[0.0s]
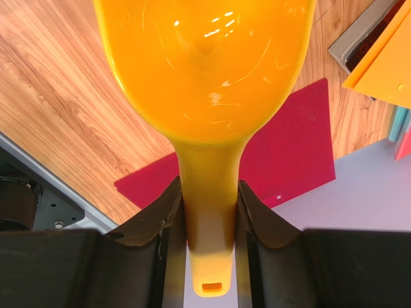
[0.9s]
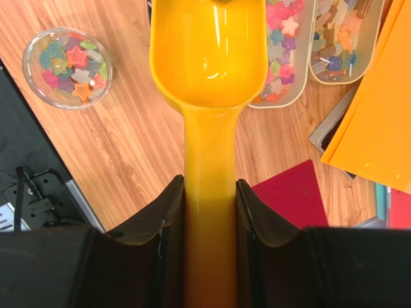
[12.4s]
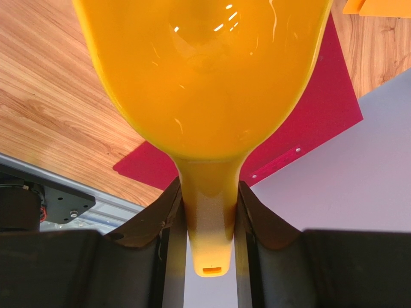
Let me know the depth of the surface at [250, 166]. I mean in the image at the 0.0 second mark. 430 millimetres
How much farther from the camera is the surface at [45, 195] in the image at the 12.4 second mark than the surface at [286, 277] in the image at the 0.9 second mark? 301 millimetres
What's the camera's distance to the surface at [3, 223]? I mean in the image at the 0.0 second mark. 274 millimetres
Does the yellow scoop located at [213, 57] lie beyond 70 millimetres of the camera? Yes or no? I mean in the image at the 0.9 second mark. Yes
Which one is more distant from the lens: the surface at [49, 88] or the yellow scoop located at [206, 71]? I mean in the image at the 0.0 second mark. The surface at [49, 88]
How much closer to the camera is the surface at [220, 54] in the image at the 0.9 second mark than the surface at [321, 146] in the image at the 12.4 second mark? 316 millimetres
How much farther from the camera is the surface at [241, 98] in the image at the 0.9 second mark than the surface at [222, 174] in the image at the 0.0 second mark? 44 millimetres
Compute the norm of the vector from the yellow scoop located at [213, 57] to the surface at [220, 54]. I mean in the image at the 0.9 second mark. 4 millimetres
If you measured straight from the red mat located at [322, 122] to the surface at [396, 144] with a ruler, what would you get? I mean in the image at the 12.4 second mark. 123 millimetres
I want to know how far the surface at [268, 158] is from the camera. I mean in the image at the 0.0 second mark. 430 millimetres
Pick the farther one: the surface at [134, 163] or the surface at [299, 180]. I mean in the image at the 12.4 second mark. The surface at [299, 180]
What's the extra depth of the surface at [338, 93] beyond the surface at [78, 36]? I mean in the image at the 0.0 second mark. 137 millimetres
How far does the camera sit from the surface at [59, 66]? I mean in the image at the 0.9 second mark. 321 millimetres
